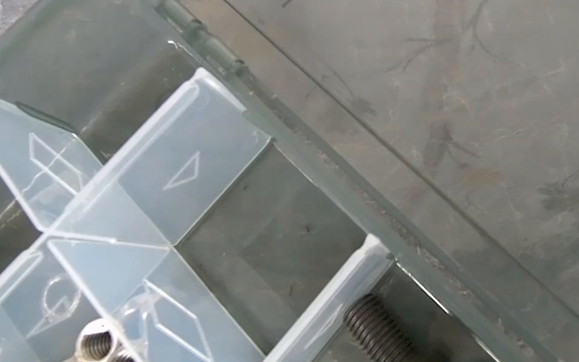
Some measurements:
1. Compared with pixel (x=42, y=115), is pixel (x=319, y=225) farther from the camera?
No
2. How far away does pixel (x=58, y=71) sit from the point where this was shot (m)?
It's roughly 0.200m from the lens.
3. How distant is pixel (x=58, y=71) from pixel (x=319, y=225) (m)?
Approximately 0.120m.
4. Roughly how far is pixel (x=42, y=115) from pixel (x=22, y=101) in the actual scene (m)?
Roughly 0.008m.
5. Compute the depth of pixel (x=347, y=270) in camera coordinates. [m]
Somewhere near 0.114m.
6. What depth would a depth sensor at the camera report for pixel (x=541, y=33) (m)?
Somewhere near 0.160m.
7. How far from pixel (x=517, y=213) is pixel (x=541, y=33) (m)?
approx 0.077m
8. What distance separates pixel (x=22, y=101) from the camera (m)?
I'd estimate 0.200m.
